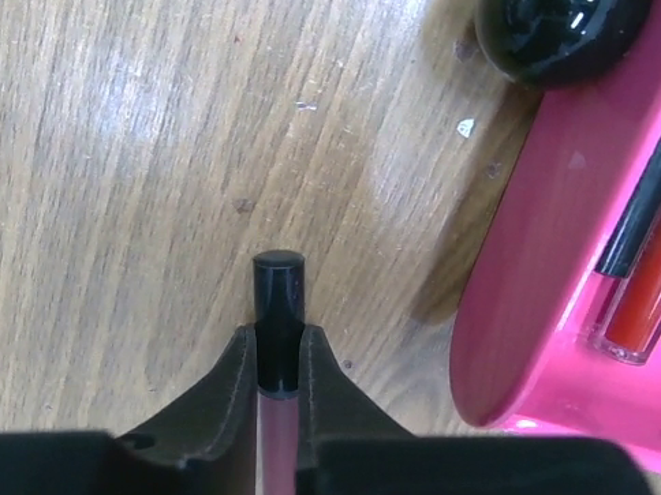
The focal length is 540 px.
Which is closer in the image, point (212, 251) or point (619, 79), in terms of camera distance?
point (619, 79)

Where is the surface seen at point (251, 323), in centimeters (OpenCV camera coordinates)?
(-2.2, 2.1, 14.6)

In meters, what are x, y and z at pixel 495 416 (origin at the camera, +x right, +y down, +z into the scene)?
(0.035, 0.036, 0.114)

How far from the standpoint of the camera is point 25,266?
139 mm

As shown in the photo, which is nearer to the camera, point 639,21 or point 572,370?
point 639,21

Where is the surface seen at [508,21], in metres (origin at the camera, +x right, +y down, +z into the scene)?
(0.032, -0.041, 0.100)

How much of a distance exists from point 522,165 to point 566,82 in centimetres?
3.3

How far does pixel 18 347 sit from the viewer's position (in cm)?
14.7

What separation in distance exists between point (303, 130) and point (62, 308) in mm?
83

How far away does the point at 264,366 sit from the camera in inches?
5.45

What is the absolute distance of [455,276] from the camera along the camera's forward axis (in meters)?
0.149

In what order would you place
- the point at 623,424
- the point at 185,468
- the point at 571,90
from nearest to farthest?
the point at 185,468 < the point at 571,90 < the point at 623,424

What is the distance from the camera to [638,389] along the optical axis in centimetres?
14.9

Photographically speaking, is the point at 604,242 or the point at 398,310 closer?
the point at 604,242

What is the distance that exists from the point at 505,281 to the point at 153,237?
0.089 m

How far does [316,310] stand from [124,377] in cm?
6.0

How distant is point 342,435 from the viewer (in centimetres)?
7.6

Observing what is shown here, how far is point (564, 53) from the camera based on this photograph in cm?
9.9

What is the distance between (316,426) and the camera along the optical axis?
7.9cm

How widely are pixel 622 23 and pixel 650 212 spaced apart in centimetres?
4.6

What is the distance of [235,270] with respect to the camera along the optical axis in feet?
0.473

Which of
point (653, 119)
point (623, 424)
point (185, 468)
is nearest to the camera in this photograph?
point (185, 468)
